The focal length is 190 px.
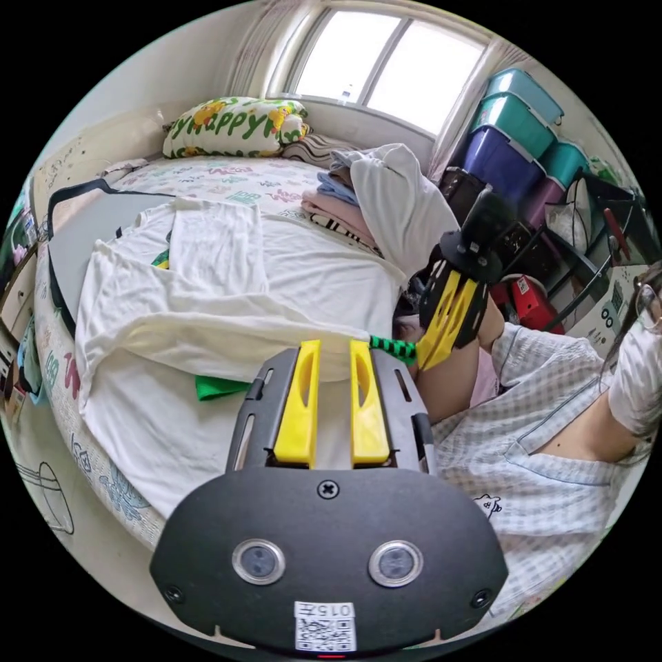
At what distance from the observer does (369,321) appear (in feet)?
0.970

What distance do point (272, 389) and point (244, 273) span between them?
0.796 ft

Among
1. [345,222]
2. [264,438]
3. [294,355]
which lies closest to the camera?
[264,438]

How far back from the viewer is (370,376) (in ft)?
0.296

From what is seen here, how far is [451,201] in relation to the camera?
0.709 m

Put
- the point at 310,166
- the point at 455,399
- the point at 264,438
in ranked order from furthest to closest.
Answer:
1. the point at 310,166
2. the point at 455,399
3. the point at 264,438

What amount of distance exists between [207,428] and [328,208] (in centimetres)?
53.7

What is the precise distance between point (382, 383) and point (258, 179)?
0.840 metres

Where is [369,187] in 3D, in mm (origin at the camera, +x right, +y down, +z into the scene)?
(91, -373, 393)

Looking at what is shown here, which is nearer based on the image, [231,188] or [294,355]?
[294,355]

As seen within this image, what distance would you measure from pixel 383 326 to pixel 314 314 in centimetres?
11.3

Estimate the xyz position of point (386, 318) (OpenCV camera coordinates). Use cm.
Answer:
(8.9, -3.1, 31.2)

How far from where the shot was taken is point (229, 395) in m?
0.178

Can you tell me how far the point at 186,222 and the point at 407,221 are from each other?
52.7 centimetres

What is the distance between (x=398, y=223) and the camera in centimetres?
42.1

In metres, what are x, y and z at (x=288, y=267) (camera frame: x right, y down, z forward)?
(-0.074, -0.116, 0.306)

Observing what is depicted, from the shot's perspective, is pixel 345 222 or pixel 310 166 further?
pixel 310 166

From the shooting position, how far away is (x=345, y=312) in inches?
11.31

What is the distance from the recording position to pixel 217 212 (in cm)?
34.4

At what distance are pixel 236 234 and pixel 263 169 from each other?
694 millimetres

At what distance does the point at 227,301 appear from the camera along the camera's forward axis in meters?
0.208

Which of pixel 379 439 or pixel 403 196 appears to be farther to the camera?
pixel 403 196

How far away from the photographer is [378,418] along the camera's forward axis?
71mm
